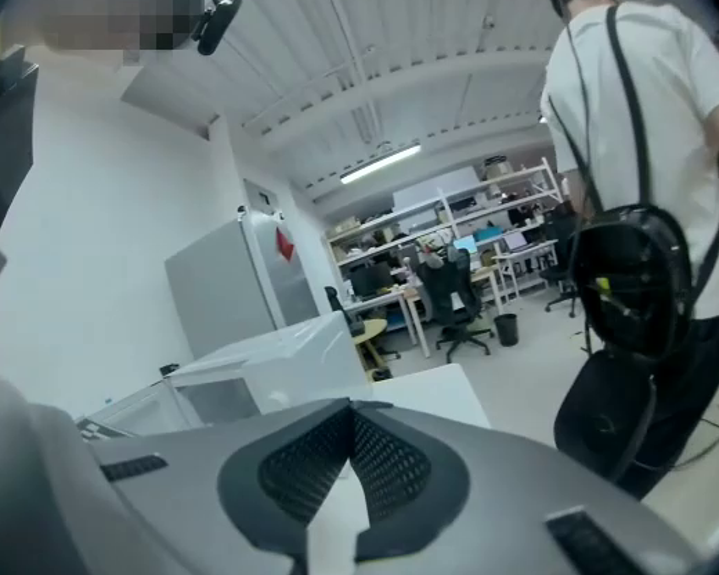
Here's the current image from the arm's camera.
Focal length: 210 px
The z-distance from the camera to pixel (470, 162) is 337 centimetres.
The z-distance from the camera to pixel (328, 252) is 356 centimetres.
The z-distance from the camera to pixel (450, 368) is 54 centimetres.
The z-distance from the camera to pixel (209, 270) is 78 centimetres.
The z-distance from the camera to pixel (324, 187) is 354 centimetres.
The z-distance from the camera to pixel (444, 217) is 305 centimetres.
